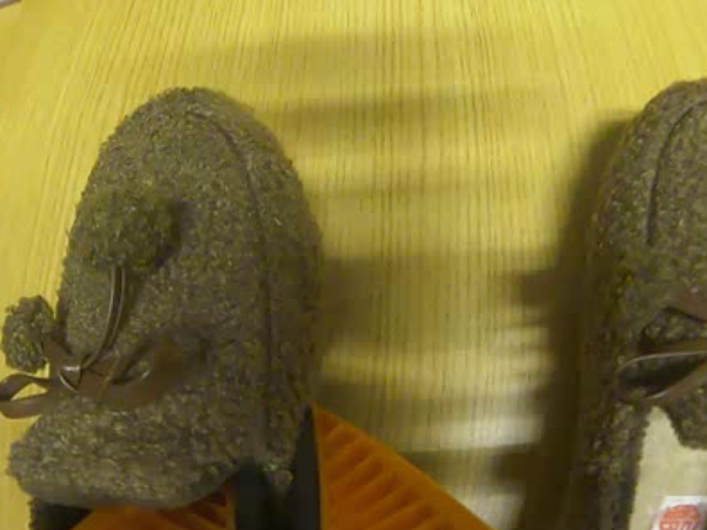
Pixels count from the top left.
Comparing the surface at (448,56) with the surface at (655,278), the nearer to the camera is the surface at (655,278).
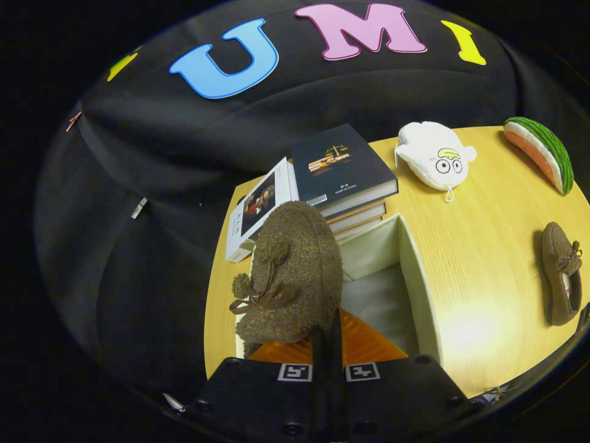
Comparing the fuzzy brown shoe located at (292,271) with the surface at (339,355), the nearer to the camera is the surface at (339,355).
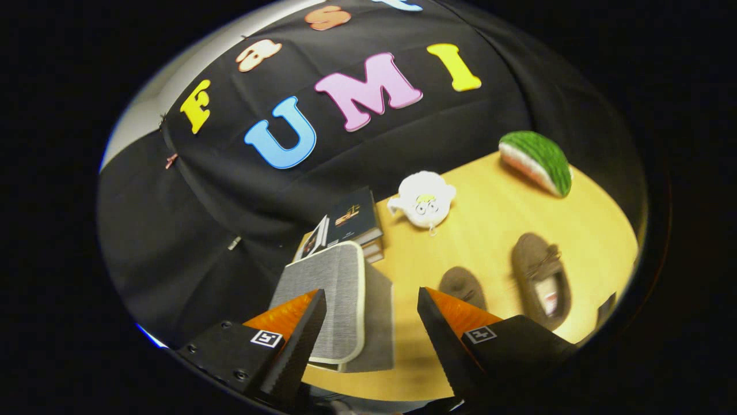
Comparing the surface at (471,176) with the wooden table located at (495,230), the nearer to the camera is the wooden table located at (495,230).
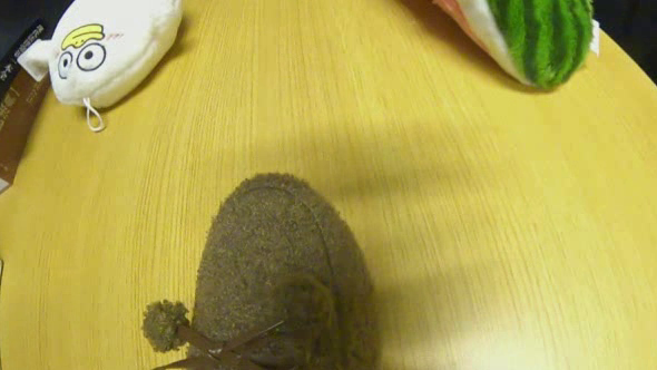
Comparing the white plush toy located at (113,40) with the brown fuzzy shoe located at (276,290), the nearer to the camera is the brown fuzzy shoe.
